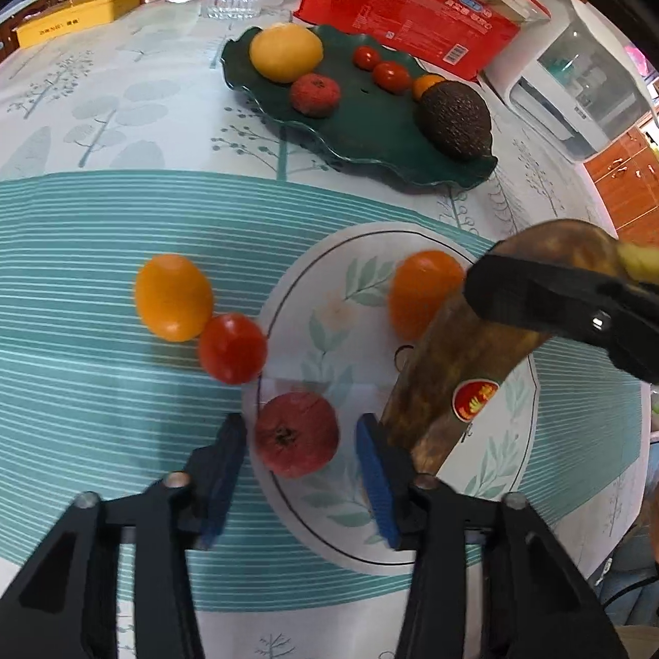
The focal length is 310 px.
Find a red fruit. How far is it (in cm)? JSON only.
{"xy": [295, 444], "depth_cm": 11.6}
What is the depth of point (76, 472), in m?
0.107
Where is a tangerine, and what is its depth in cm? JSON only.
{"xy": [425, 294], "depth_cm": 12.6}
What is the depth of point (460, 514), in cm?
6.1
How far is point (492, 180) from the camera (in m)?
0.223
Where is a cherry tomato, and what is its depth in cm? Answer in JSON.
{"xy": [232, 348], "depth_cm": 11.2}
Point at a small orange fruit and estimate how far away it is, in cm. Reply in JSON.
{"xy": [174, 297], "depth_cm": 11.0}
